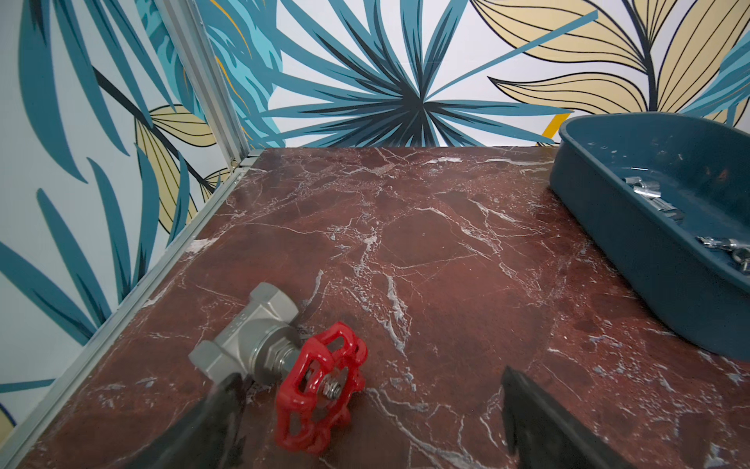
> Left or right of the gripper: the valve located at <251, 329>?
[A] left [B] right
A
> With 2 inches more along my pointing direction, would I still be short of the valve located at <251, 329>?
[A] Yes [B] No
A
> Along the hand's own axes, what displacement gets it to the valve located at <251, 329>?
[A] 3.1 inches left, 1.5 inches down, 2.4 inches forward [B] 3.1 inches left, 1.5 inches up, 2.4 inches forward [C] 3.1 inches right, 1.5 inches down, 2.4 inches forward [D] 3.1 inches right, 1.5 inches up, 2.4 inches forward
A
